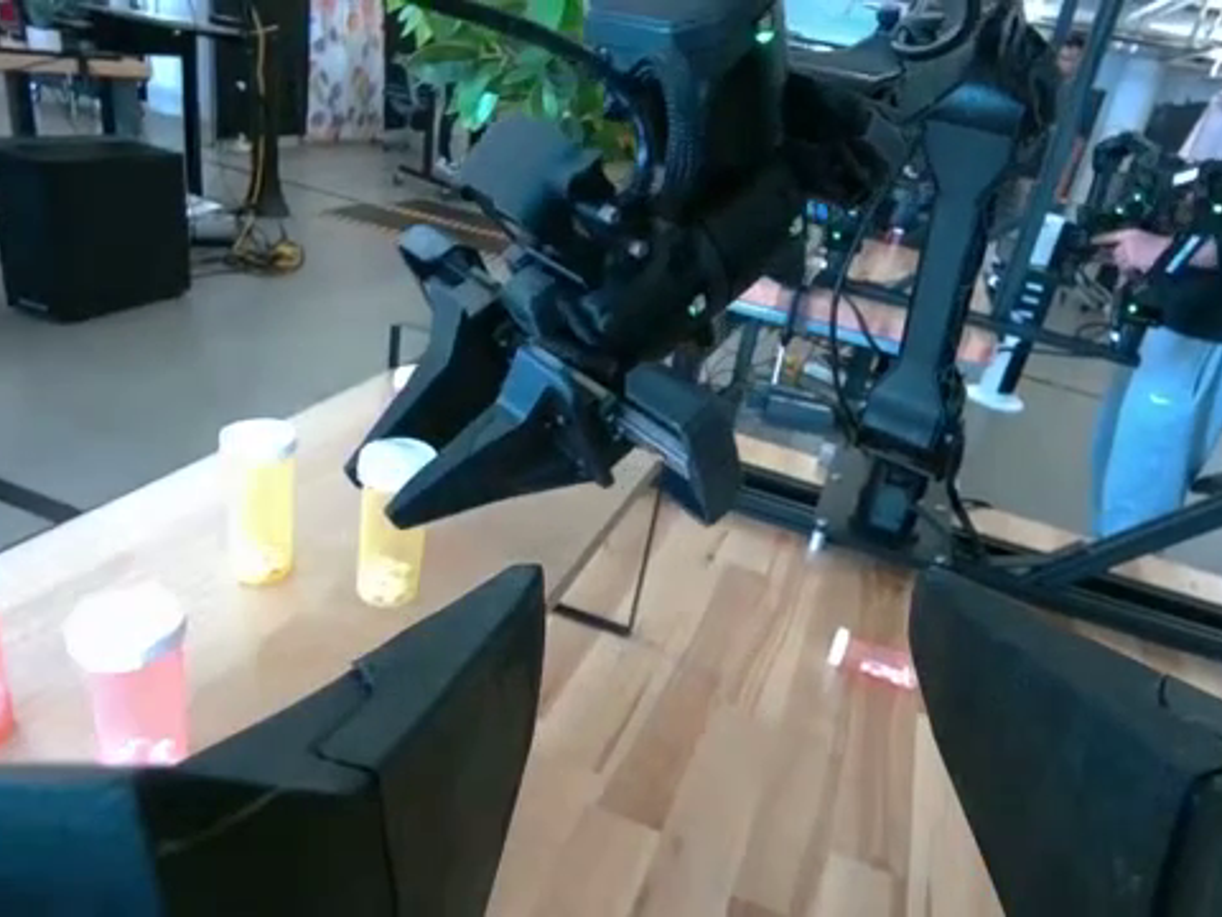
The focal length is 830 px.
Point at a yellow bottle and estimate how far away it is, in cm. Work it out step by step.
Location: (390, 457)
Endpoints: (395, 439), (395, 604)
Size in pixels = 604 - 439 = 165 px
Physical size ≈ 6.5 cm
Distance = focal length * physical size / size in pixels = 830 * 6.5 / 165 = 32.7 cm
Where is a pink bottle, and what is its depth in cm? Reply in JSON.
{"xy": [123, 625], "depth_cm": 21.4}
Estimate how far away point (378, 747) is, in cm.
6.1
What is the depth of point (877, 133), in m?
0.306
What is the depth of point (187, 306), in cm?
322.7
